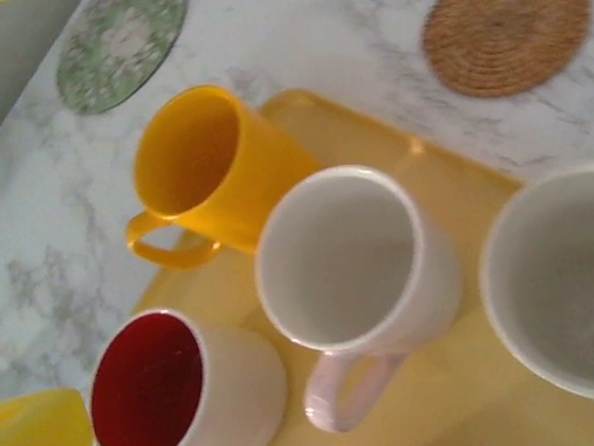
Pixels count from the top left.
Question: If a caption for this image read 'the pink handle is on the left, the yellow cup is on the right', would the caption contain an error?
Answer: yes

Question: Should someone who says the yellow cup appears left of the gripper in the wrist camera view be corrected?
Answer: no

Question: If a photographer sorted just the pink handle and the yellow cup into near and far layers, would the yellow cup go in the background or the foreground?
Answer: the background

